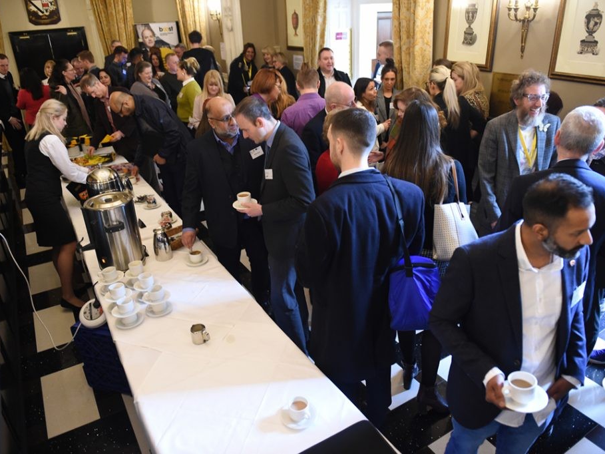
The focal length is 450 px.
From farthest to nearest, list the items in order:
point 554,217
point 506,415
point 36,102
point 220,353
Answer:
1. point 36,102
2. point 220,353
3. point 506,415
4. point 554,217

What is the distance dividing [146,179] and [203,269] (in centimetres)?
207

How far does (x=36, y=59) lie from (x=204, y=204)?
8.28m

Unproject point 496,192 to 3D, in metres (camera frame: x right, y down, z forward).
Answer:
(1.20, -0.21, 2.77)

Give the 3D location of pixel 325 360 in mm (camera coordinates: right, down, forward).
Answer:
(88, 520, 1750)

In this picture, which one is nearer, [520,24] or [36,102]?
[520,24]

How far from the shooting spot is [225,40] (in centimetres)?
807

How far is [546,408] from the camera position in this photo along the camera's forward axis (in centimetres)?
141

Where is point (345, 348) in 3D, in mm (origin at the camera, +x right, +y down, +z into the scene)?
(163, 459, 1696)

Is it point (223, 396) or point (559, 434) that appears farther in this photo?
point (559, 434)

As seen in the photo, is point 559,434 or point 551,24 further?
point 551,24

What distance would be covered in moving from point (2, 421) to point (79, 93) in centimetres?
476

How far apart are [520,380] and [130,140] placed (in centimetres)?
354

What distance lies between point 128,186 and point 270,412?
228cm

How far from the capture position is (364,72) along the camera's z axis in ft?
20.5

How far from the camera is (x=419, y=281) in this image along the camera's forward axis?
161 cm

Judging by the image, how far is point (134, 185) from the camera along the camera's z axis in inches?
140

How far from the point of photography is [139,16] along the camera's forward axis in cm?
956

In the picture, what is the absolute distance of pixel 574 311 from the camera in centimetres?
137

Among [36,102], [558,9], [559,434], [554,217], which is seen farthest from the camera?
[36,102]

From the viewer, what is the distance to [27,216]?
4.98m

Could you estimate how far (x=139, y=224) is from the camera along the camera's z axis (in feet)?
9.28

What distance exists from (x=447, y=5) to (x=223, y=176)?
3.10 m
